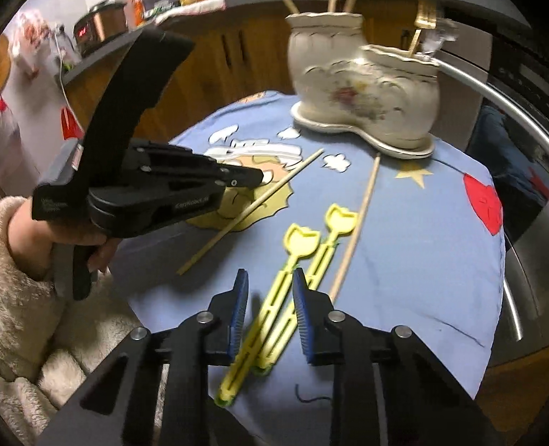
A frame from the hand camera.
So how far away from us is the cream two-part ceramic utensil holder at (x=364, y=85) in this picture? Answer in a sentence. The distance from the camera to the cream two-part ceramic utensil holder at (x=364, y=85) comes out to 16.7 cm.
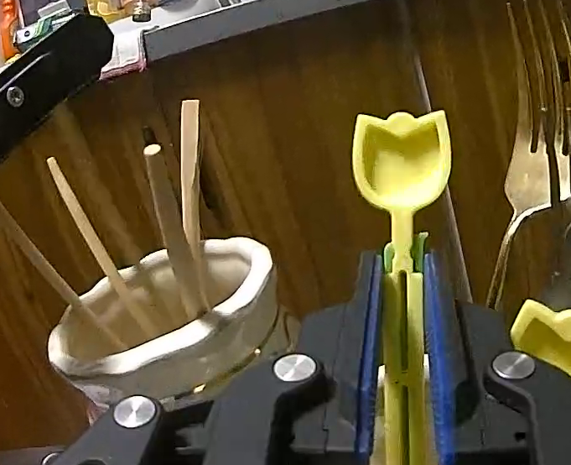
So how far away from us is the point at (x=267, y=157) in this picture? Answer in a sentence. The distance from the camera to the point at (x=267, y=157) comes out to 80.7 cm.
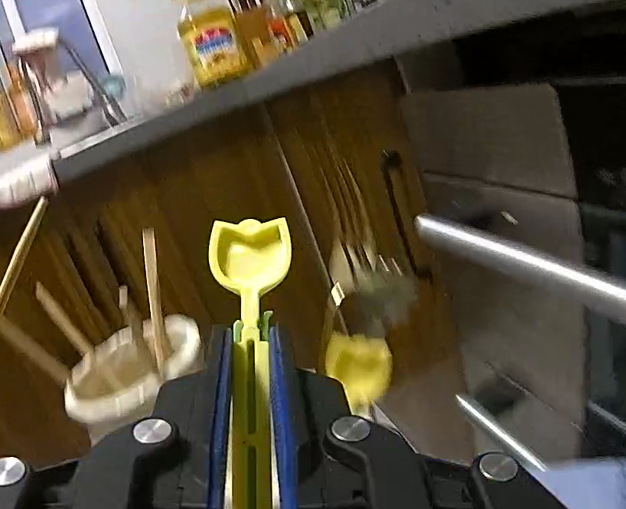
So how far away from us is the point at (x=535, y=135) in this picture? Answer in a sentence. The distance from the camera to the point at (x=535, y=135) comes out to 28.5 cm.
